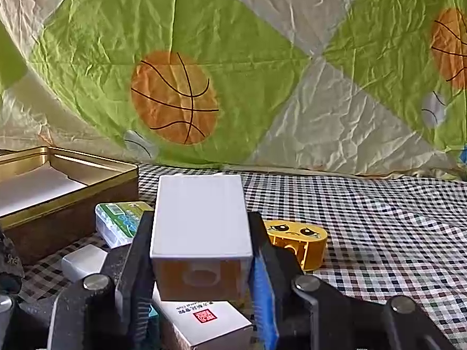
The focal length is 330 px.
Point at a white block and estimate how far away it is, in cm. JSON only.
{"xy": [200, 216], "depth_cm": 10.4}
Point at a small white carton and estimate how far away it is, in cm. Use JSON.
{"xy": [203, 333], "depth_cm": 15.1}
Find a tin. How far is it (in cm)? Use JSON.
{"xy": [68, 201], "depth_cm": 28.2}
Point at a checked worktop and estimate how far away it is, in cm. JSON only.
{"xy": [433, 248], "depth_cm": 27.1}
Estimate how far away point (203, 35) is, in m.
0.52
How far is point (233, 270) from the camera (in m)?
0.09
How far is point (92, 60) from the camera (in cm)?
54.9
